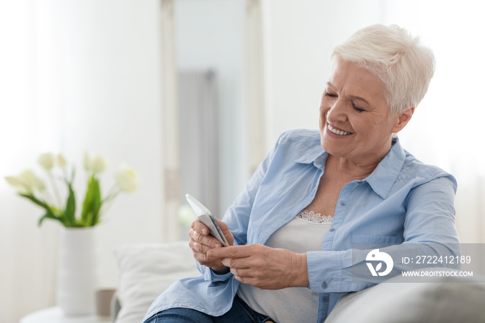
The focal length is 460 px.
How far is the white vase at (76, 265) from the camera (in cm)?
201.8
